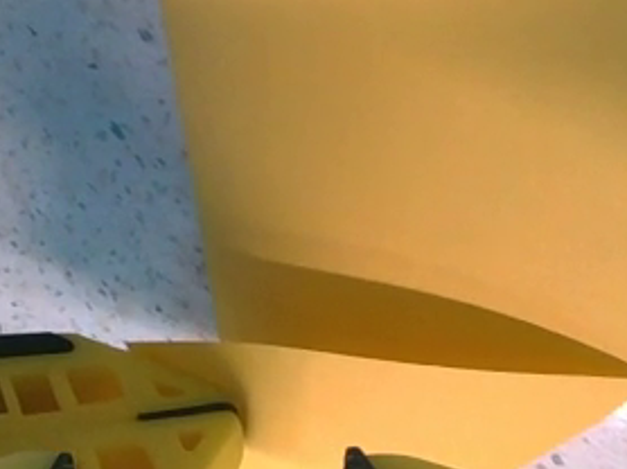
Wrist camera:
Could you work out the distance between point (614, 416) and point (350, 298)? Give it in millimetres. 51
Could you work out the distance between point (368, 25) and point (562, 156)? Give it in millimetres. 39
Could you work out the distance between point (373, 352) and point (125, 161)? Give it in millimetres. 74
